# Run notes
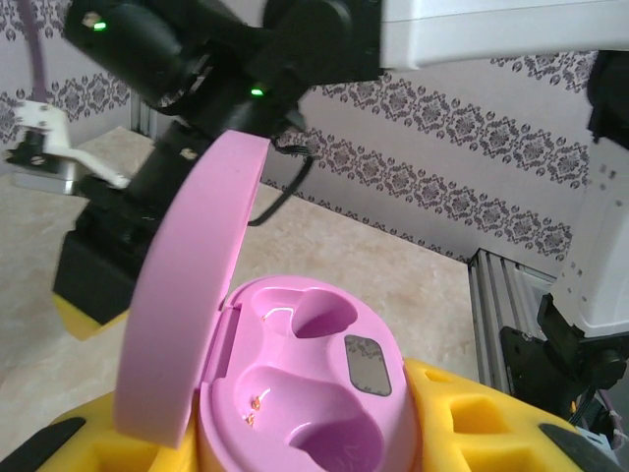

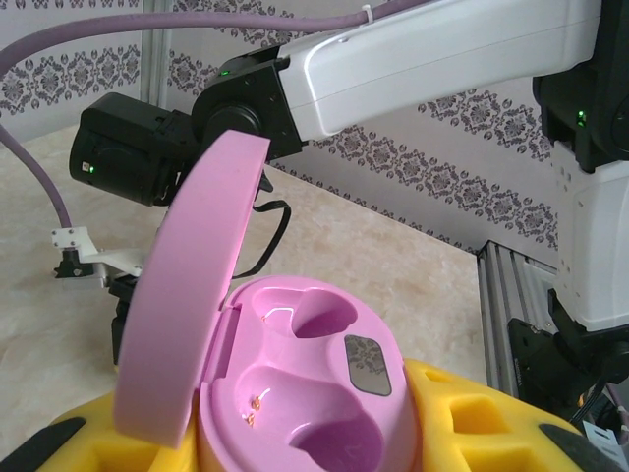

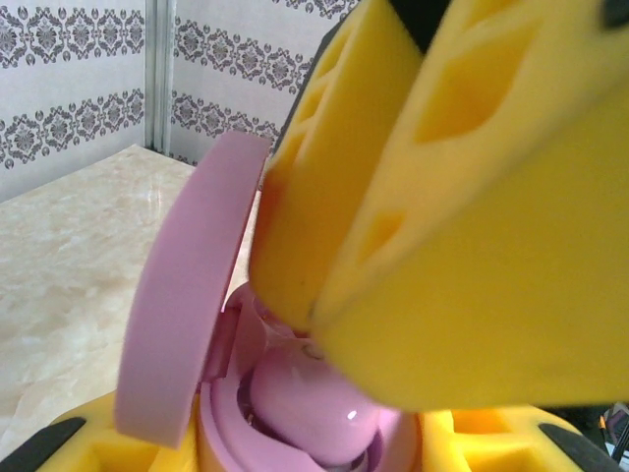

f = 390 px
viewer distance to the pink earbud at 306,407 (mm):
58
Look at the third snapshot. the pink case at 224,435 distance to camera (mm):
64
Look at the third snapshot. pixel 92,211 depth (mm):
564
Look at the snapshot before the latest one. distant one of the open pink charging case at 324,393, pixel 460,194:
pixel 460,194
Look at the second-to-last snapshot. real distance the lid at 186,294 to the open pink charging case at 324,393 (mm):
33
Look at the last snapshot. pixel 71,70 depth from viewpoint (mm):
583
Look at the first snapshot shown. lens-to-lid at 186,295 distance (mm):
54
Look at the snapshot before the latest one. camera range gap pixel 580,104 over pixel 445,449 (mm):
186
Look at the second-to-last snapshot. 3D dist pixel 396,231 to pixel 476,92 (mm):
256
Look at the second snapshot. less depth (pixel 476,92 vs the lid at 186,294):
lid at 186,294
